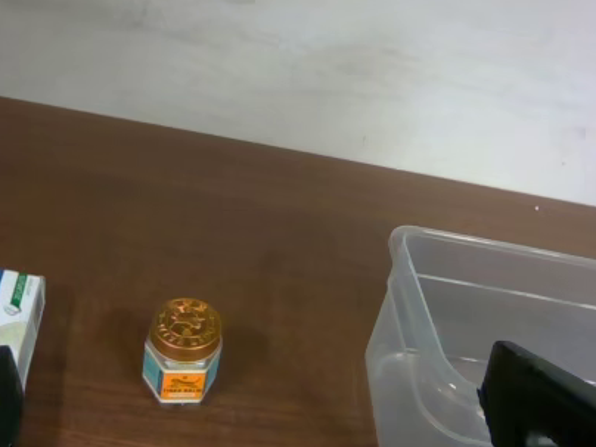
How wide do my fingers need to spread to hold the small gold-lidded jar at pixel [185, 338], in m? approx. 0.041 m
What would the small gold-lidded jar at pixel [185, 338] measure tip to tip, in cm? approx. 5.9 cm
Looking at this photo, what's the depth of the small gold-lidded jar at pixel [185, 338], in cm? approx. 25.5 cm
